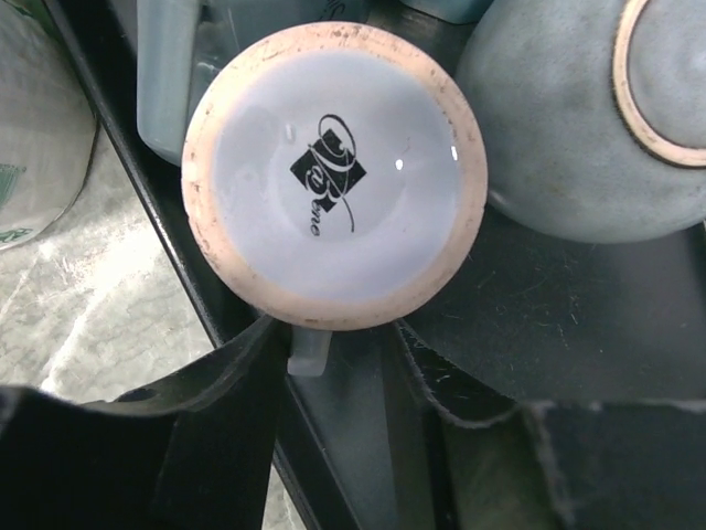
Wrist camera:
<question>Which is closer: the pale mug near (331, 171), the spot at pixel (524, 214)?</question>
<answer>pale mug near (331, 171)</answer>
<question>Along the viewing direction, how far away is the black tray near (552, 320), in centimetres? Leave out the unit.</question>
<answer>20.5</answer>
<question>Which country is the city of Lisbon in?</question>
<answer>Lisbon is in Portugal.</answer>
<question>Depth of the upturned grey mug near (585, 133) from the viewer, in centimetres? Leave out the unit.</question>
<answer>11.0</answer>
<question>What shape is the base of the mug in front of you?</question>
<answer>round</answer>
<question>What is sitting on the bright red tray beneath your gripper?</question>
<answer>the tray is black, not red</answer>
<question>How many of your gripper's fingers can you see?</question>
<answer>You can see two gripper fingers.</answer>
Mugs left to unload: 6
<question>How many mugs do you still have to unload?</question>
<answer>6 mugs</answer>
